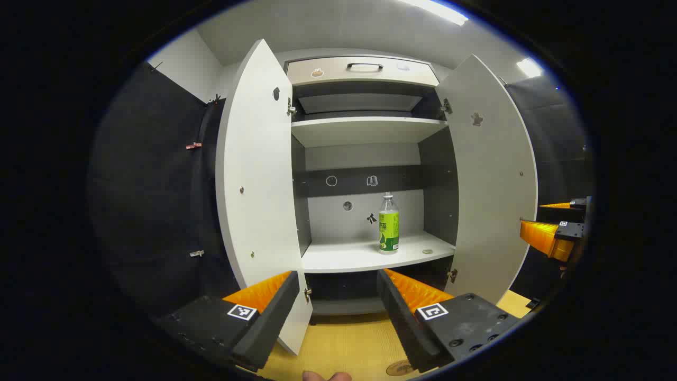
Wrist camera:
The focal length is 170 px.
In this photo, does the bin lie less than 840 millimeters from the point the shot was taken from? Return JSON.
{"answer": null}

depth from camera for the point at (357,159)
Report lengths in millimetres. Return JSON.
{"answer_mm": 683}

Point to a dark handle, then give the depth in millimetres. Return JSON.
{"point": [365, 66], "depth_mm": 406}

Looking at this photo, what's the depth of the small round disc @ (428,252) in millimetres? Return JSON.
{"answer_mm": 440}

